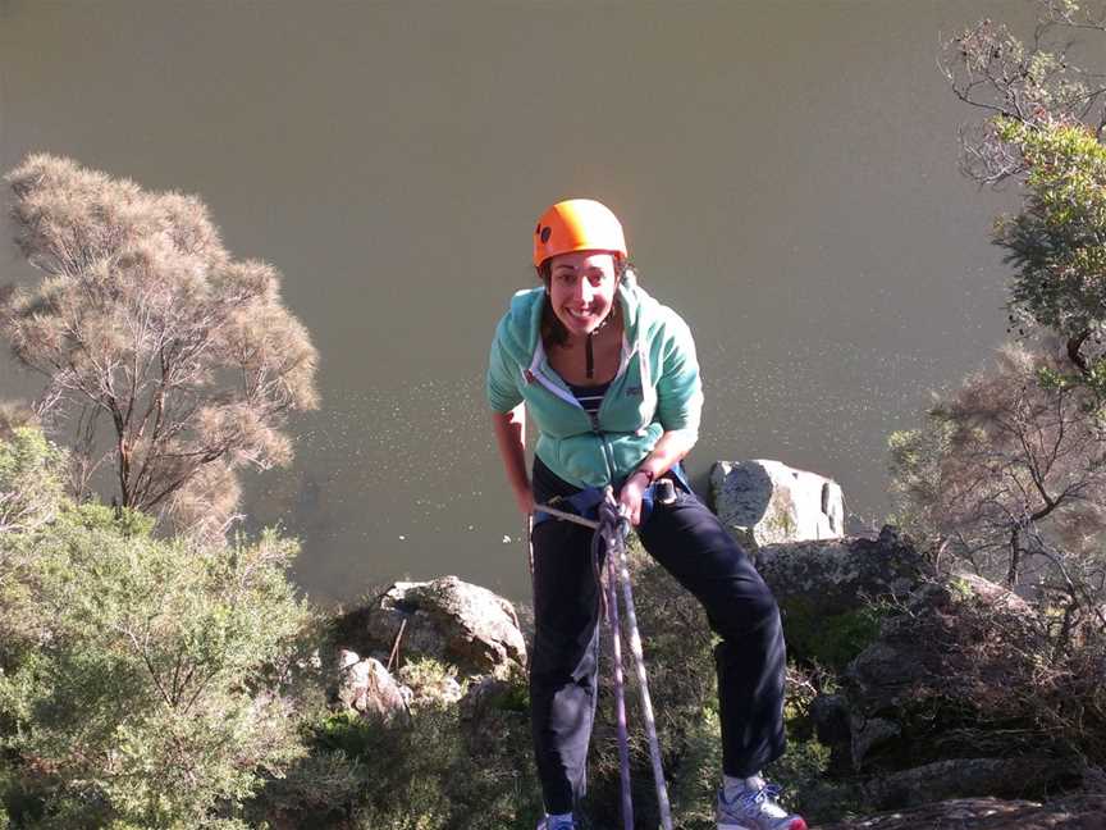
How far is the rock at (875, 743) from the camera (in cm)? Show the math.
Edge pixels: (851, 762), (898, 724)
True size ≈ 24.5 cm
Size in the image = √((898 − 851)² + (762 − 724)²) = 60 px
Focal length ≈ 1010 px
Distance = focal length × true size / size in the image = 1010 × 24.5 / 60 = 412.4 cm
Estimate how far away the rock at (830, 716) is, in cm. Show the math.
Edge pixels: (830, 693), (830, 746)
True size ≈ 23.2 cm
Size in the image = 746 − 693 = 53 px
Distance = focal length × true size / size in the image = 1010 × 23.2 / 53 = 442.1 cm
